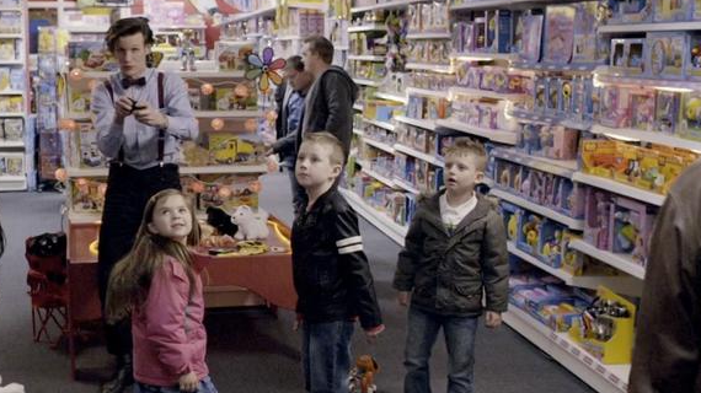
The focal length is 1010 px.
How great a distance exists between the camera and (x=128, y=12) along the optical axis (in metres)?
12.9

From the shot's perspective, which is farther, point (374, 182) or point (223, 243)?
point (374, 182)

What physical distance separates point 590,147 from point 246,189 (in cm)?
197

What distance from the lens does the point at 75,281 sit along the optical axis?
194 inches

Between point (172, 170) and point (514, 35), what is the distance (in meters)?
2.83

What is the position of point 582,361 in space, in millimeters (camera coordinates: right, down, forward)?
(1140, 818, 5088)

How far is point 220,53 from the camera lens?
6085 mm

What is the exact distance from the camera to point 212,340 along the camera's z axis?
5671mm

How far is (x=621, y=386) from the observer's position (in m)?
4.65

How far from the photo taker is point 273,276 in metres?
5.12

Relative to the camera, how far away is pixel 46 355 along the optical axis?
17.5ft

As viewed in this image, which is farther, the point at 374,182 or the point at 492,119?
the point at 374,182

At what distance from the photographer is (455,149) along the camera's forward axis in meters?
4.26

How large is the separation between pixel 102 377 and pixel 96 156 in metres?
1.32

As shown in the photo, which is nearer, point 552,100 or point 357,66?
point 552,100

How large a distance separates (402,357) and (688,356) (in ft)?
12.4

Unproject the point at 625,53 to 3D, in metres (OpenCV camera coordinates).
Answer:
(1.31, -0.68, 4.99)

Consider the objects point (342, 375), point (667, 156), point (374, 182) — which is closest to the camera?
point (342, 375)

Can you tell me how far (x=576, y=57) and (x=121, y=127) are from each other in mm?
2521

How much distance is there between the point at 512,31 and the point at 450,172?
2.69 m

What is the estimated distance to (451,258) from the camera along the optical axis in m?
4.17

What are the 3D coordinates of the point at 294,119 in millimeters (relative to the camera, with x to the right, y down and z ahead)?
(-418, -572, 7543)

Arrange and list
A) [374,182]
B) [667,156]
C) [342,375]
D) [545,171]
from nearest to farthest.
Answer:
1. [342,375]
2. [667,156]
3. [545,171]
4. [374,182]
